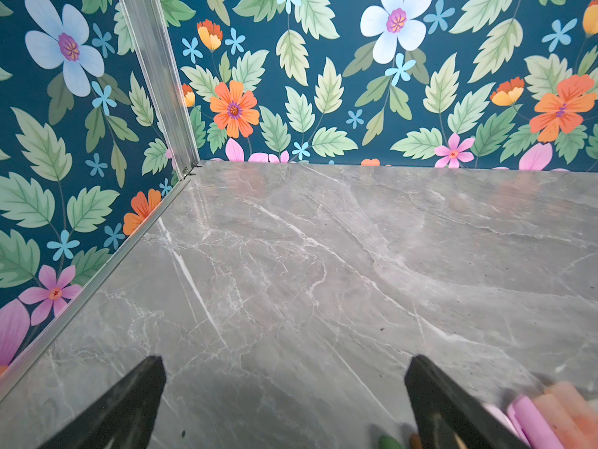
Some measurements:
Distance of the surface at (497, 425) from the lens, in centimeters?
6.4 cm.
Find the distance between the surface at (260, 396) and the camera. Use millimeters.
170 mm.
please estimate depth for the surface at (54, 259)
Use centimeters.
27.0 cm.
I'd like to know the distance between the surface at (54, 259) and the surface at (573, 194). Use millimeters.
643 mm.
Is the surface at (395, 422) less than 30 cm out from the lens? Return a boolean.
True
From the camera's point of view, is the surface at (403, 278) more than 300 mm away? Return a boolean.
False
